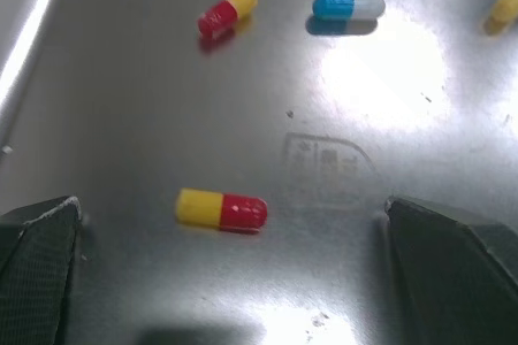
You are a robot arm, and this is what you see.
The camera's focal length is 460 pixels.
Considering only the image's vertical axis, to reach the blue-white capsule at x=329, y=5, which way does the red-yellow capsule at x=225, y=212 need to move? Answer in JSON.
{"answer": "up"}
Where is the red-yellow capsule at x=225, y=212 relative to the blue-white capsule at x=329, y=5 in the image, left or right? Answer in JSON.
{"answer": "left"}
